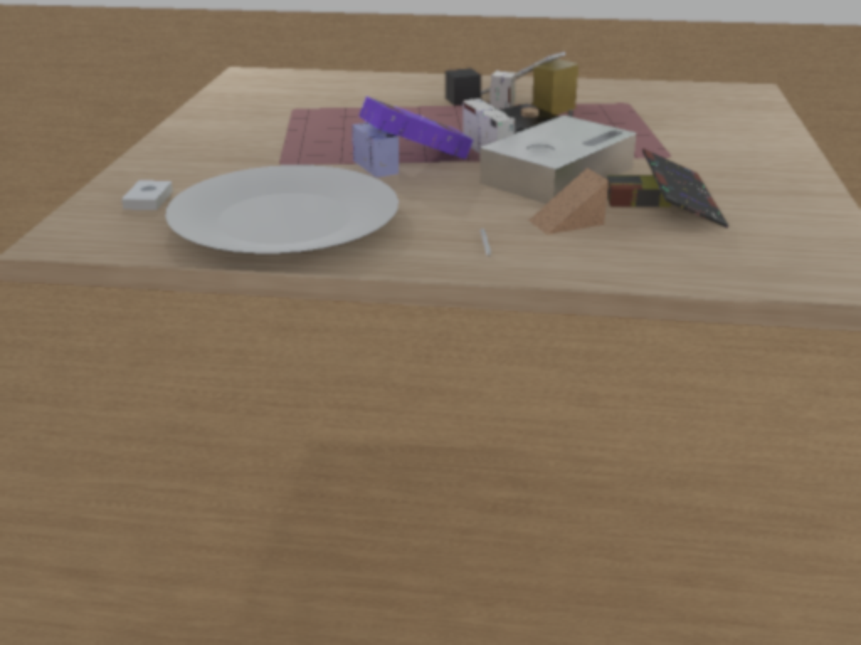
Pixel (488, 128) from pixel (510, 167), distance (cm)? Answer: 12.7
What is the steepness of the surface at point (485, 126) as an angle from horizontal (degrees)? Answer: 89
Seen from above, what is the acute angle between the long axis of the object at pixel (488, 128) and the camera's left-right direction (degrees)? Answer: 66
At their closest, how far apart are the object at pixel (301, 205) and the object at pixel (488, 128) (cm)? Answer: 18.8
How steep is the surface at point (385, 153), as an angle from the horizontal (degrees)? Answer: 90
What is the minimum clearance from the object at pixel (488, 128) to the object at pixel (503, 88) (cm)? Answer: 14.5
